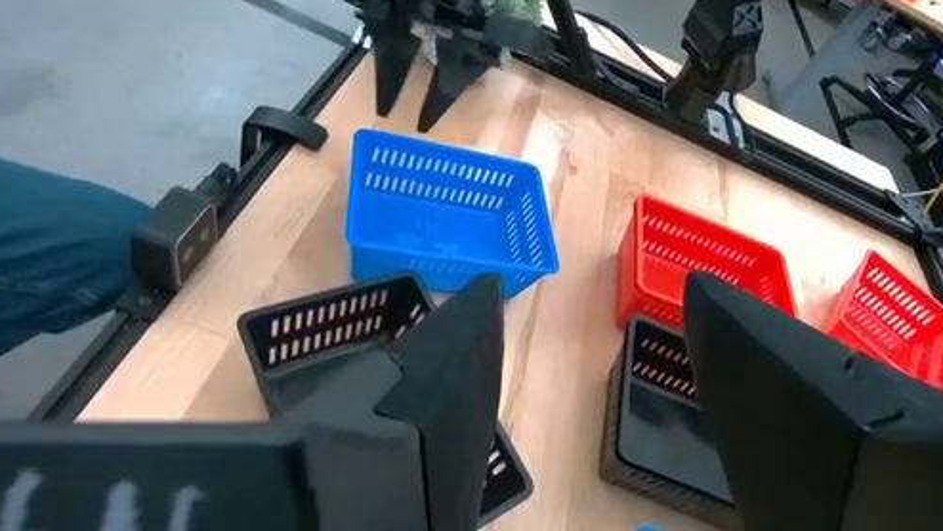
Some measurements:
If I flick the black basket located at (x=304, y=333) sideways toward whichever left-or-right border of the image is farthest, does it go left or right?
right
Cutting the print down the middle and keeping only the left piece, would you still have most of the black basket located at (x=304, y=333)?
yes
